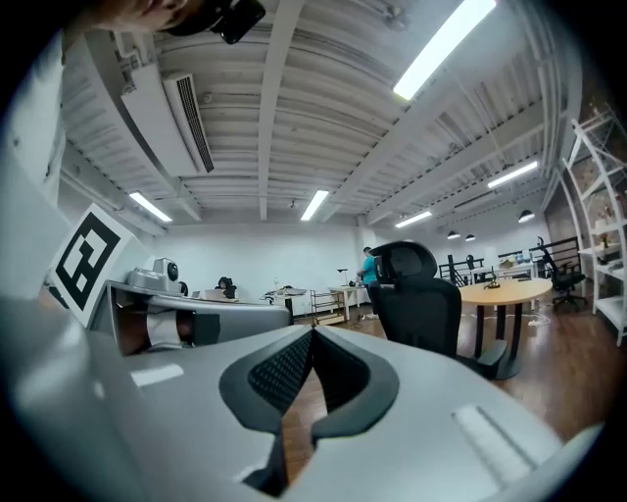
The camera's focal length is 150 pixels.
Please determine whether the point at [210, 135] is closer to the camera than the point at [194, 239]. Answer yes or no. Yes
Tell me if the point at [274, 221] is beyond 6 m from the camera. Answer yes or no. No
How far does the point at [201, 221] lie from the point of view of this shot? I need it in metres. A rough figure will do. ~3.3 m
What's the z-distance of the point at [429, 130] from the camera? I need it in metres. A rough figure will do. ~1.6 m
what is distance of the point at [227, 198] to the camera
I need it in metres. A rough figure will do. ~3.1 m
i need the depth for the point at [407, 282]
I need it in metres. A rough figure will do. ~0.5 m
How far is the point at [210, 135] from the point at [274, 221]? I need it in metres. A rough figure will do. ~2.6 m
